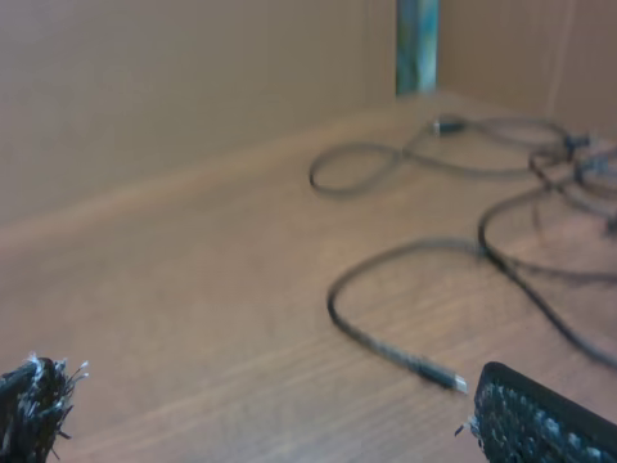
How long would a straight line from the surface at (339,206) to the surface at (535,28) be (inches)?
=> The segment joining the surface at (339,206) and the surface at (535,28) has a length of 13.0 in.
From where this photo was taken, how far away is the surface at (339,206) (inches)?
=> From the lens, the surface at (339,206) is about 17.9 in away.
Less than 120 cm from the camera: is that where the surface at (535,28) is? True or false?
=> true
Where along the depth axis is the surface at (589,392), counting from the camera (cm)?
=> The camera sees the surface at (589,392) at a depth of 25.5 cm.
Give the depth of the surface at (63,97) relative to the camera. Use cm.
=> The depth of the surface at (63,97) is 48.5 cm.
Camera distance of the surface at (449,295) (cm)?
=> The surface at (449,295) lies at roughly 33.0 cm from the camera.
